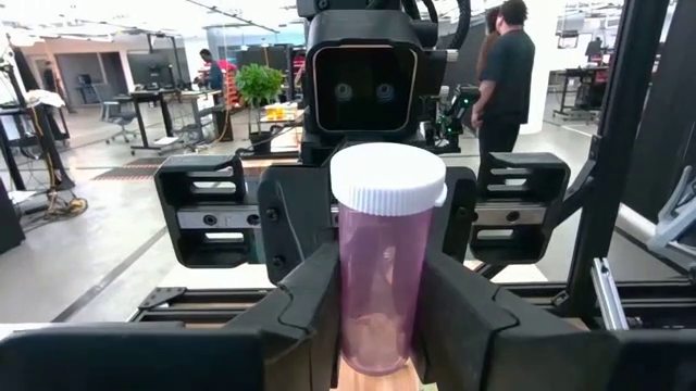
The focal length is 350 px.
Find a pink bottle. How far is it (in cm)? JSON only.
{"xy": [387, 175], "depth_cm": 8.2}
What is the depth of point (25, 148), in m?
3.846
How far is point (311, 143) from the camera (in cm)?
15.6
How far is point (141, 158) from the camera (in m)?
4.969
